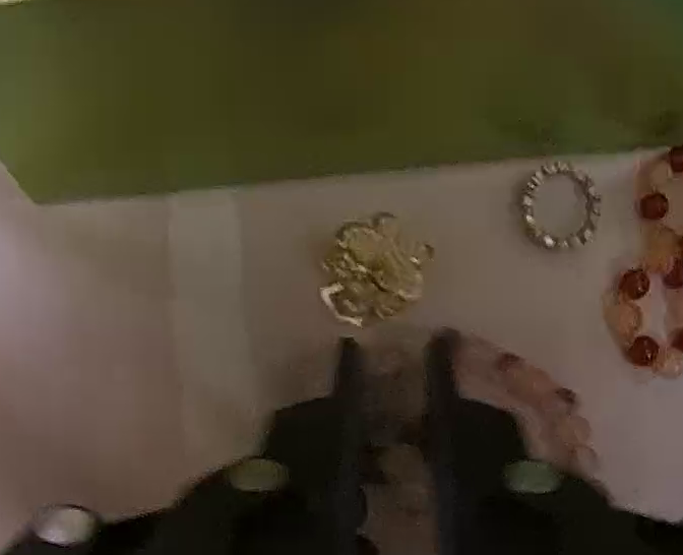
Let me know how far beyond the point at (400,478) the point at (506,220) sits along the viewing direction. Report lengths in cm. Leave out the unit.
2.5

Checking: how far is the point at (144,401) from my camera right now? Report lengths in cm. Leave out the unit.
12.7

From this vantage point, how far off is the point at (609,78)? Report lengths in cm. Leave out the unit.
11.5

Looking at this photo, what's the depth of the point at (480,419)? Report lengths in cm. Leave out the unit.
9.4

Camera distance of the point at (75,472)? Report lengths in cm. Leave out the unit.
12.0

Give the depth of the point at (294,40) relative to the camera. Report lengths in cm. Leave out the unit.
8.9

